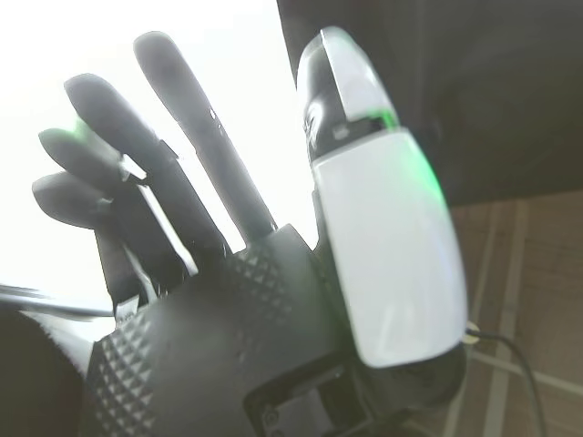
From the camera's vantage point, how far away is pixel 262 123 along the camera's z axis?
0.554 meters

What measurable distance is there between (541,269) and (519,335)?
536mm

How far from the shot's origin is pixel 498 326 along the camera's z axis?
2154 millimetres

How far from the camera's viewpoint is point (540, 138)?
761 mm

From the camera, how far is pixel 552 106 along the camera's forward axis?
69.2 cm

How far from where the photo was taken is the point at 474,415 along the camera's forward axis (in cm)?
191.6

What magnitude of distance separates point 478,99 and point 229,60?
60.6 cm

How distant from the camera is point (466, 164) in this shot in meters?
0.882

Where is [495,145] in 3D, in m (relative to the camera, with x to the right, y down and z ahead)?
(0.523, -0.274, 0.805)

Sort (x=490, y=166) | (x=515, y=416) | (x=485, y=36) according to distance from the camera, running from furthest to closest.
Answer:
(x=515, y=416) → (x=490, y=166) → (x=485, y=36)

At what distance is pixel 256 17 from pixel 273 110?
5.83 inches

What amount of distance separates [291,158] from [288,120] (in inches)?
3.07

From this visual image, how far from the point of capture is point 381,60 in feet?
2.269

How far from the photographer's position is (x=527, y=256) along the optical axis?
228.0 cm

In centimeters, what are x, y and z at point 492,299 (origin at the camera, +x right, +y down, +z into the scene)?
(145.0, 41.4, 227.4)

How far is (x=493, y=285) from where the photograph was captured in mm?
2322

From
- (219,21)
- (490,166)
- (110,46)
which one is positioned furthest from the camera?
(490,166)

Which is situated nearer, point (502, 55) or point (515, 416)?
point (502, 55)

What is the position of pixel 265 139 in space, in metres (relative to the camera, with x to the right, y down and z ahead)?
(-0.072, -0.199, 0.569)

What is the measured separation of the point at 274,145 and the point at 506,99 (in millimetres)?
577

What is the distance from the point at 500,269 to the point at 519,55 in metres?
2.133

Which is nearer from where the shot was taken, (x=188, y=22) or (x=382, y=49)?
(x=188, y=22)

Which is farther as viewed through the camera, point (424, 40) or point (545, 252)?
point (545, 252)
